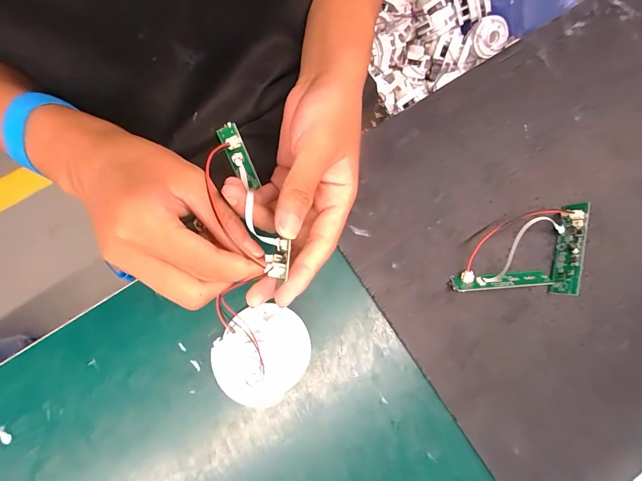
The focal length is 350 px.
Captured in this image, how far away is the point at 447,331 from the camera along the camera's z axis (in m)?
0.29

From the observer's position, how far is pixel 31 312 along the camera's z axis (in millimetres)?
1026

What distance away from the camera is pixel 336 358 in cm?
29.3

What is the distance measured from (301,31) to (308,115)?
128mm

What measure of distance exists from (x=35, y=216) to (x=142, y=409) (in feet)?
3.82

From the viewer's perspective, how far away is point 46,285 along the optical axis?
1072 mm

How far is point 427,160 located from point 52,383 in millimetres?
371

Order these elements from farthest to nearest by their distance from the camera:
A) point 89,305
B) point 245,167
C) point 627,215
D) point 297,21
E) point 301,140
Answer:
point 89,305 → point 627,215 → point 297,21 → point 245,167 → point 301,140

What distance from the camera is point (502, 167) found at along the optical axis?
1.040 feet

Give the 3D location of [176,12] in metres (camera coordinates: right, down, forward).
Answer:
(-0.091, -0.144, 0.219)

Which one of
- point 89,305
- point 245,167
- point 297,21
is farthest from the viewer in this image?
point 89,305

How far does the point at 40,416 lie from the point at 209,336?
0.14 m

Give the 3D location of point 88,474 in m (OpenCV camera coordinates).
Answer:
(-0.181, 0.182, 0.270)

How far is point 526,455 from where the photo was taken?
0.27 m

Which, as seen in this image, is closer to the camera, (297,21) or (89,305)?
(297,21)

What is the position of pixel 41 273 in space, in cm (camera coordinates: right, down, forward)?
(-87.0, 10.3, 108.0)

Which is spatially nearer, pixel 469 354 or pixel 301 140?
pixel 301 140

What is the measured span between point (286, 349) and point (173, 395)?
0.359 feet

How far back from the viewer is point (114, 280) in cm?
113.3

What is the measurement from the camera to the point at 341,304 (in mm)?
301

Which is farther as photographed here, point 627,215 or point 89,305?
point 89,305

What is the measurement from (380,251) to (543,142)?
0.19 m

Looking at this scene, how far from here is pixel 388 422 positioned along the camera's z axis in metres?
0.28
